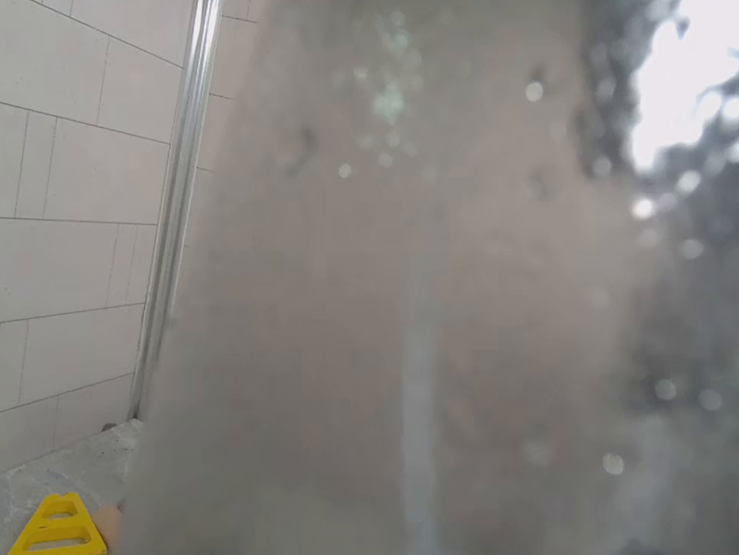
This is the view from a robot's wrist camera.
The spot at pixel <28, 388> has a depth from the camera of 787mm.
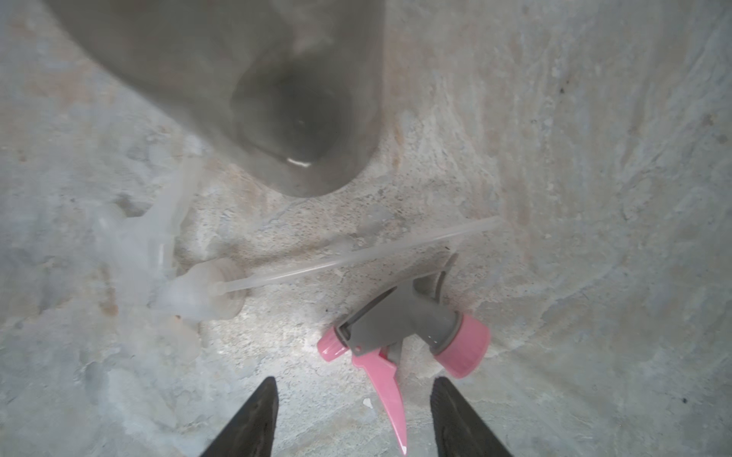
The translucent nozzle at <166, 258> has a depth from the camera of 146mm.
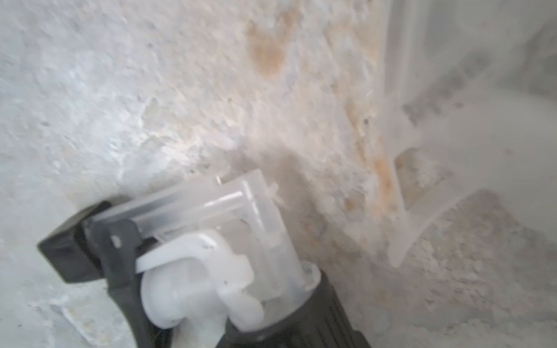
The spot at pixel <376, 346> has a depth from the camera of 99mm.
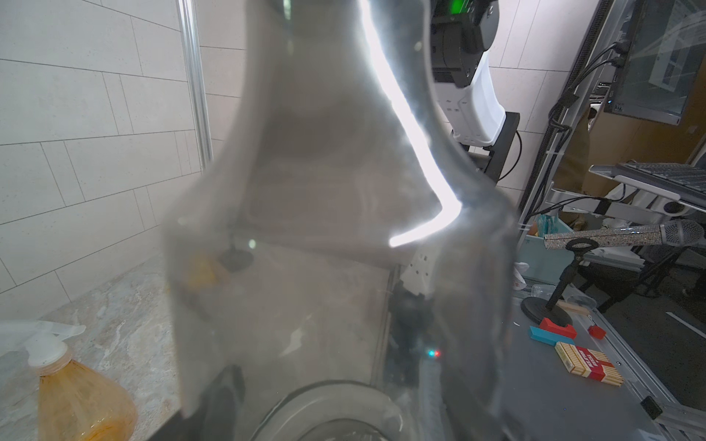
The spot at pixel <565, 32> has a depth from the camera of 514mm.
